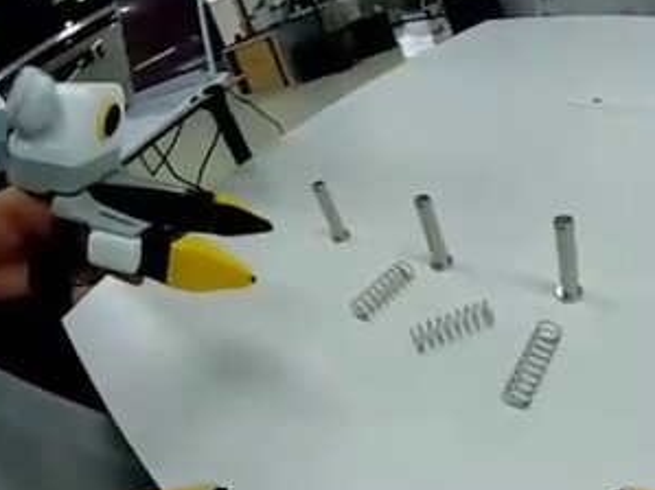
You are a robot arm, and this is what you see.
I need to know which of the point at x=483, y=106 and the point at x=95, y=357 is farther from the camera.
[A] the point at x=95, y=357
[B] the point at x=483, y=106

B

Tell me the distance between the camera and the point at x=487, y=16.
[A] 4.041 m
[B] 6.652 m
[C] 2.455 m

A

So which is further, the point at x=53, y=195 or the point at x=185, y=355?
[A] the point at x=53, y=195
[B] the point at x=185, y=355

B

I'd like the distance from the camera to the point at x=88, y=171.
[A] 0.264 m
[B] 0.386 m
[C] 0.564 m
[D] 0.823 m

A

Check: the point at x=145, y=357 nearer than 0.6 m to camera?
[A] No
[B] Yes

B

